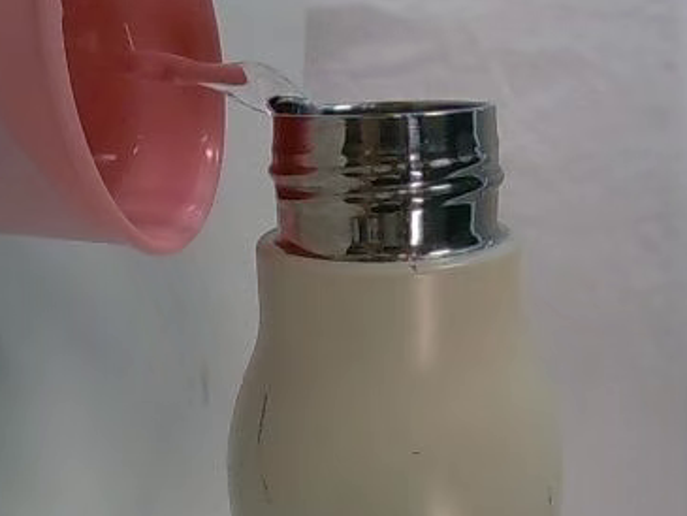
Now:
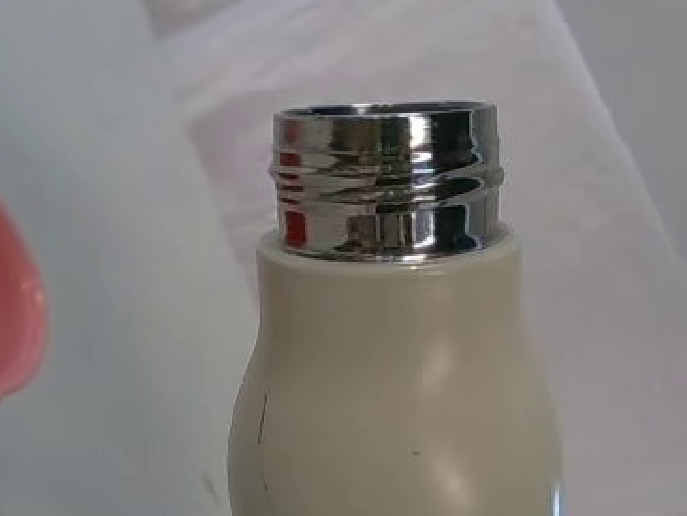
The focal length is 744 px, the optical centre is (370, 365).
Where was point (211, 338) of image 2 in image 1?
[253, 234]
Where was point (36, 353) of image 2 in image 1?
[199, 214]
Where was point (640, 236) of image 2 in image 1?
[677, 314]
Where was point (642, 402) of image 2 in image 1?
[611, 464]
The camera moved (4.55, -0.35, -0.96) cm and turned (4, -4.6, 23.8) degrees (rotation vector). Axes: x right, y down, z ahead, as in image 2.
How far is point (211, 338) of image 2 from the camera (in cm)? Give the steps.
Same point in image 1: (253, 234)
Lens distortion: small
With the camera's turn undone = (253, 234) rotated by (-4, 4.6, -23.8) degrees = (281, 332)
Shift in x = 281 - 211 = 70 px
Pixels from centre = 281 - 370 = -89 px
Depth = (focal length * move right - pixels from centre * move ahead) / shift = (744 * 4.55 - (-89) * (-0.96)) / 70 = (3385.2 - 85.44) / 70 = 3299.76 / 70 = 47.1 cm
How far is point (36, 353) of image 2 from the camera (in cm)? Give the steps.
Same point in image 1: (199, 214)
Lens distortion: small
With the camera's turn undone = (199, 214) rotated by (-4, 4.6, -23.8) degrees = (226, 335)
Shift in x = 226 - 36 = 190 px
Pixels from centre = 226 - 370 = -144 px
Depth = (focal length * move right - pixels from centre * move ahead) / shift = (744 * 4.55 - (-144) * (-0.96)) / 190 = (3385.2 - 138.24) / 190 = 3246.96 / 190 = 17.1 cm
